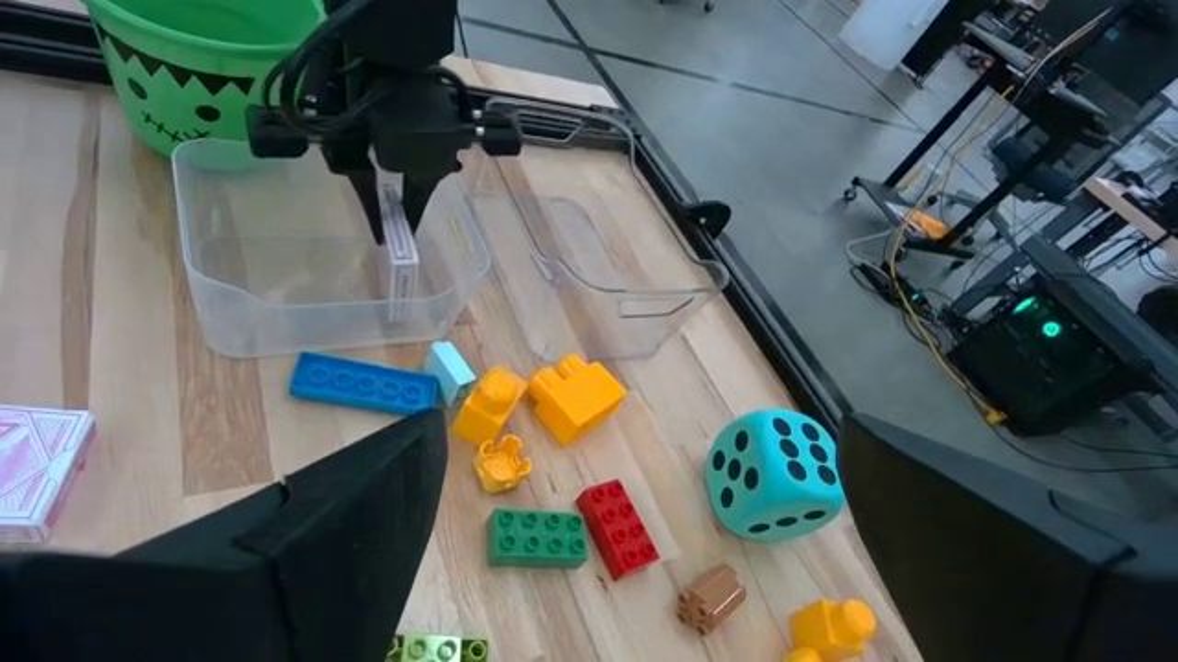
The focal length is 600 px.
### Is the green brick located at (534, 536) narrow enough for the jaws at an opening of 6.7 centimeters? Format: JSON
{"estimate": true}

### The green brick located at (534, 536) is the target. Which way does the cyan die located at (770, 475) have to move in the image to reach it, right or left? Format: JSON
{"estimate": "left"}

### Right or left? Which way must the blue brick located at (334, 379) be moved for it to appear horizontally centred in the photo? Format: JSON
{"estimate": "right"}

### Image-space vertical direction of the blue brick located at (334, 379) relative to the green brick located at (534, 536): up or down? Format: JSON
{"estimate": "up"}

